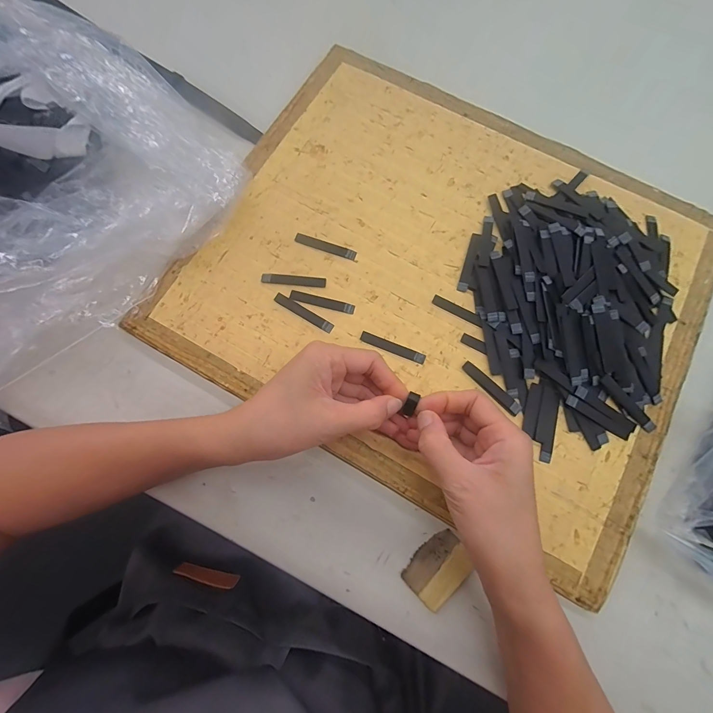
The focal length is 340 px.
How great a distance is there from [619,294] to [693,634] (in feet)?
0.917

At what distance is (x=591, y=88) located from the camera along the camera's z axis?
460mm

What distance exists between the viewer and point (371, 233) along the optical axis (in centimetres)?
33.5

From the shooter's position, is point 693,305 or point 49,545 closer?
point 693,305

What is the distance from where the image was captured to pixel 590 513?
278 mm

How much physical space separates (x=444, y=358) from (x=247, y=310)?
184 millimetres

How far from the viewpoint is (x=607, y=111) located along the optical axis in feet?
1.536

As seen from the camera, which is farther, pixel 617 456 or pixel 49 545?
pixel 49 545

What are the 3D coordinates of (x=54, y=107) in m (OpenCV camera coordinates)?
(-0.312, -0.257, 0.353)

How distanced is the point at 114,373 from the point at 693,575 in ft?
1.685

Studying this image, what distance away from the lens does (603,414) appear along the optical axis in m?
0.295

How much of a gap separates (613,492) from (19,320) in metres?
0.519

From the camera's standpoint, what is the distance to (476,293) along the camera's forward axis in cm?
32.0

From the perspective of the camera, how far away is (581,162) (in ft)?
1.165

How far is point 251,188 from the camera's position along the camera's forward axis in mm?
343

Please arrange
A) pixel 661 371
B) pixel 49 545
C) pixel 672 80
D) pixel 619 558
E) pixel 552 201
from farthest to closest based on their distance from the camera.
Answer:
1. pixel 672 80
2. pixel 49 545
3. pixel 552 201
4. pixel 661 371
5. pixel 619 558

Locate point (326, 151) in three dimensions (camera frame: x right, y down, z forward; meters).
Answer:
(-0.031, -0.213, 0.356)

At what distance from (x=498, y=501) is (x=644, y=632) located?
20.6 centimetres

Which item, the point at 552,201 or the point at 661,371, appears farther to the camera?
the point at 552,201

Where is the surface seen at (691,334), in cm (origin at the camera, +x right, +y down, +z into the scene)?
(30.6, -2.0, 31.3)

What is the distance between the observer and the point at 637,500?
0.917ft

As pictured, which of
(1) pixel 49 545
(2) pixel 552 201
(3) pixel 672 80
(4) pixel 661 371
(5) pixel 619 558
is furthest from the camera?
(3) pixel 672 80

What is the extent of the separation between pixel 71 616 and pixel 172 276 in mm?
404
